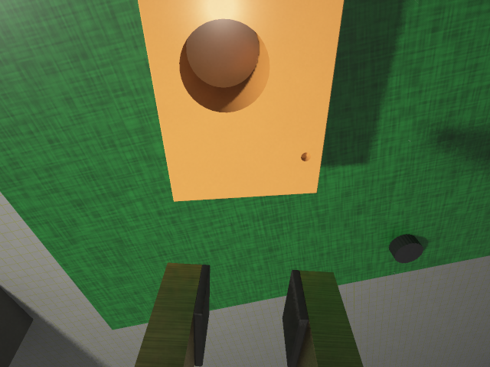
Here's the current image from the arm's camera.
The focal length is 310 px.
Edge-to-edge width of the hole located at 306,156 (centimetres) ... 0.7
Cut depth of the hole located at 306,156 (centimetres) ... 0.5
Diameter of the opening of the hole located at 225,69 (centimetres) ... 5.4
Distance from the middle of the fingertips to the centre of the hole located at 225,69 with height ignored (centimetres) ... 3.4
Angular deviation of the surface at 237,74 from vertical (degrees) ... 90
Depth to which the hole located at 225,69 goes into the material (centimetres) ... 5.5
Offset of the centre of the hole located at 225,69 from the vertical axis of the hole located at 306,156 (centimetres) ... 8.4
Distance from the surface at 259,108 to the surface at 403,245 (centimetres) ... 28.0
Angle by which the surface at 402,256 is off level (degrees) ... 0
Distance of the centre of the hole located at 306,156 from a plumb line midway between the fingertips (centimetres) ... 6.2
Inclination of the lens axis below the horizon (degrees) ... 56
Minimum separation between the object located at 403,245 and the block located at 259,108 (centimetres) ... 19.0
